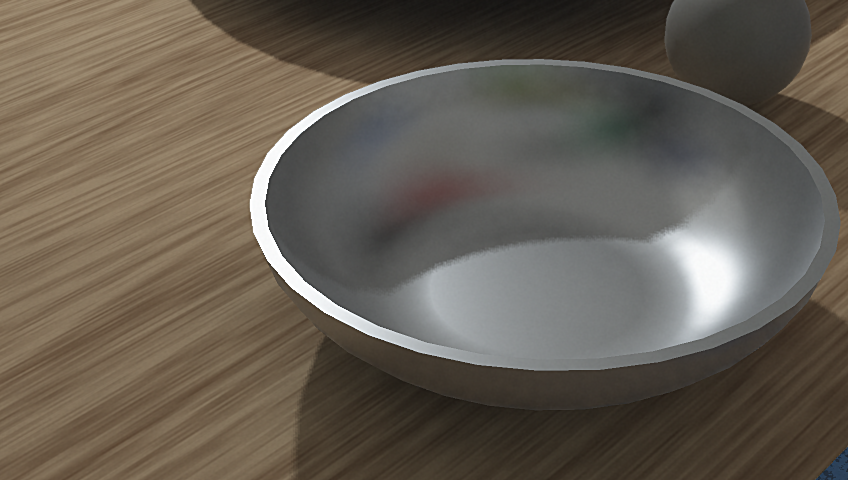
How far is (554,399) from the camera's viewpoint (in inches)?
8.99

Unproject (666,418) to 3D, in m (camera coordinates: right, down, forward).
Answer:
(0.047, 0.035, 0.255)

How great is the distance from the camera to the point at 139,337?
27.8 centimetres

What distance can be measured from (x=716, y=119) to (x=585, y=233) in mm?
40

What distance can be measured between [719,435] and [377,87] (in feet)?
0.377

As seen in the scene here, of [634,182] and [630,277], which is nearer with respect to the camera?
[630,277]

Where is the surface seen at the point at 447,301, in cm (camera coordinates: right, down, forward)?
(0.5, 1.3, 28.1)

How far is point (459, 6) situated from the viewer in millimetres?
420

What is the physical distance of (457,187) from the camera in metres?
0.313

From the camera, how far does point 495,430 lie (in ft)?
0.828

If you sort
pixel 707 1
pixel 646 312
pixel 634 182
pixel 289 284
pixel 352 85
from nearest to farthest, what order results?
pixel 289 284 → pixel 646 312 → pixel 634 182 → pixel 707 1 → pixel 352 85

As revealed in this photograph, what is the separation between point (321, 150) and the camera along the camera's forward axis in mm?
296

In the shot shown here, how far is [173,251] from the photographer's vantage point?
30.5 centimetres

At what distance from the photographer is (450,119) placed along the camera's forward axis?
31.7 cm

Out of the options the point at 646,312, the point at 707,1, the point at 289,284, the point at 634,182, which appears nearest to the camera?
the point at 289,284

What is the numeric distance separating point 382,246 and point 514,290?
0.107 ft

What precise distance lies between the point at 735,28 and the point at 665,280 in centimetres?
8.5

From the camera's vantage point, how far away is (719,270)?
0.929 feet

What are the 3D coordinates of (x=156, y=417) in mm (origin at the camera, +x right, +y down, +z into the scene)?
(-52, 35, 257)

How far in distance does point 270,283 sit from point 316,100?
0.088 m

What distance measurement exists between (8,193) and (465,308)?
12.6 cm

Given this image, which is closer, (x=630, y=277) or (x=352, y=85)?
(x=630, y=277)
